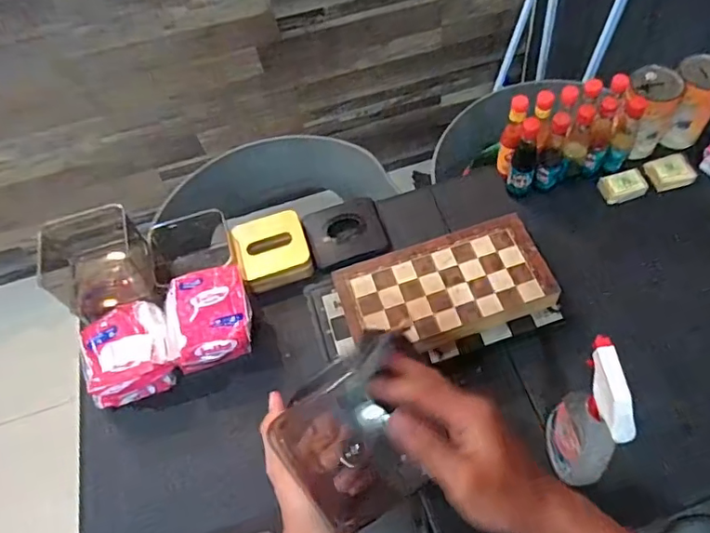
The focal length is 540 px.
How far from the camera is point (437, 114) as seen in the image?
5.706 ft

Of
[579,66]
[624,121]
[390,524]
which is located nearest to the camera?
[390,524]

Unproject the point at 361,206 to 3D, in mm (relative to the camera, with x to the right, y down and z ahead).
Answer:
(15, -99, 898)

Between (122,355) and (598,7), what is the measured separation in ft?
4.15

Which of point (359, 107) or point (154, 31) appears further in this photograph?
point (359, 107)

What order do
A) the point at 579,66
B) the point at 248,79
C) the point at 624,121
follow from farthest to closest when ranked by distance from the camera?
the point at 248,79
the point at 579,66
the point at 624,121

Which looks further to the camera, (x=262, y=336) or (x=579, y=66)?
(x=579, y=66)

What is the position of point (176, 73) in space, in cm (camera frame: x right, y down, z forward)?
(-46.8, -51.3, 147.9)

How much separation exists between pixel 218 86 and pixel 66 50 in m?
0.37

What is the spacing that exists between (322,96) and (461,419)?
1.44 meters

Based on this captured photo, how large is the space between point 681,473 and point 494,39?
1233 millimetres

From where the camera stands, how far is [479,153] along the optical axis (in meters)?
1.03

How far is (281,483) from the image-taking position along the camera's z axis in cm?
44.6

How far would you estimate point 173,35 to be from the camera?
4.577 feet

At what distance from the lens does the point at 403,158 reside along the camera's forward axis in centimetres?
185.6

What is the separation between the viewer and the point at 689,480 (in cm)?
96.6

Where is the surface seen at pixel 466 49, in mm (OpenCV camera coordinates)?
(338, -652, 1585)

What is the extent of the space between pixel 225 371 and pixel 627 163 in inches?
28.79

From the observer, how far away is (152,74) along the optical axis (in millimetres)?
1454

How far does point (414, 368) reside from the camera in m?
0.39

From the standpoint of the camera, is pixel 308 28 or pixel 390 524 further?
pixel 308 28

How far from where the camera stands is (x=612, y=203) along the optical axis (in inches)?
34.28

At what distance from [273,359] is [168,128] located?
1017 mm
